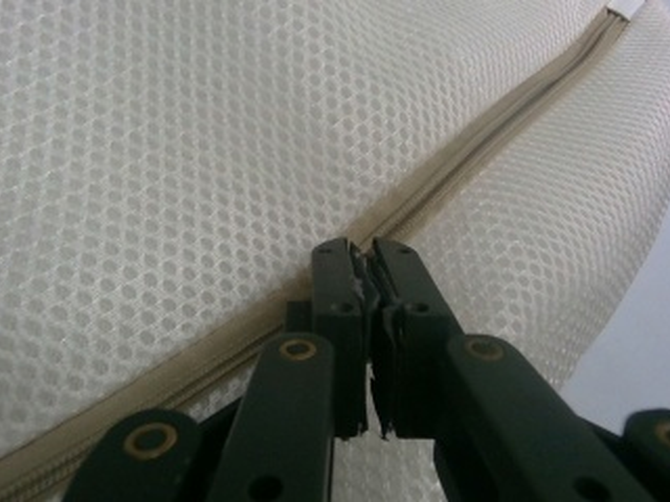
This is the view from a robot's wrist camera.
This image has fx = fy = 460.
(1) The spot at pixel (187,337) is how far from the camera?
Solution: 0.084 metres
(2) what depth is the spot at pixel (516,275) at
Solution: 0.117 metres
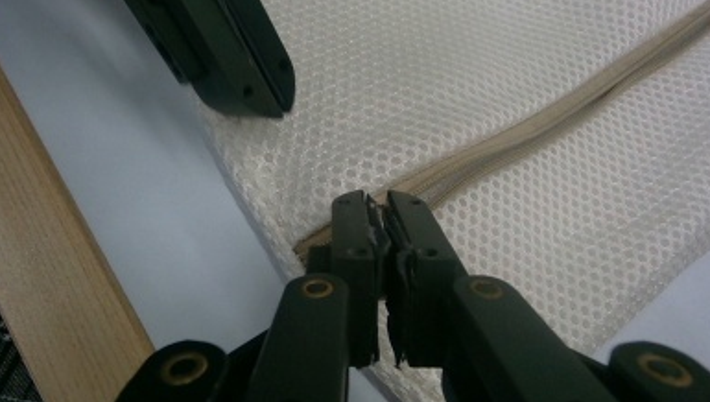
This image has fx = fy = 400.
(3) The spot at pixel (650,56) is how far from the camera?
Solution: 0.166 metres
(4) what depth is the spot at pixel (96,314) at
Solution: 0.114 metres
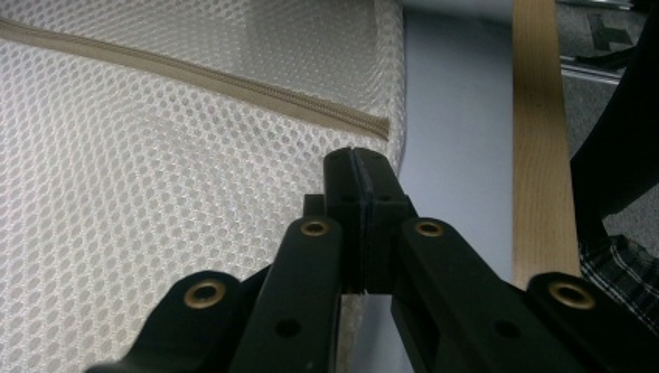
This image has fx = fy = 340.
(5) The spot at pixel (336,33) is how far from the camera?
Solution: 0.148 metres
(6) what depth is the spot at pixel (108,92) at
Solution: 0.123 metres
